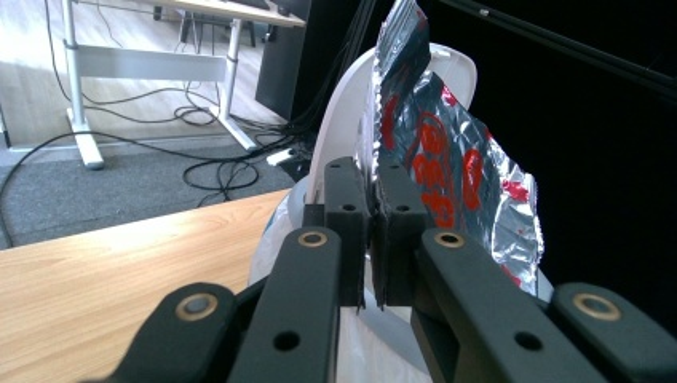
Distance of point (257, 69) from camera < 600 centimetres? yes
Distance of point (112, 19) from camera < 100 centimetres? no
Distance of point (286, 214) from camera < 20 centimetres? no
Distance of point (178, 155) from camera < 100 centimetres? no
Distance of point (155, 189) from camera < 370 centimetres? yes
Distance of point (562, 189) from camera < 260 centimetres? yes
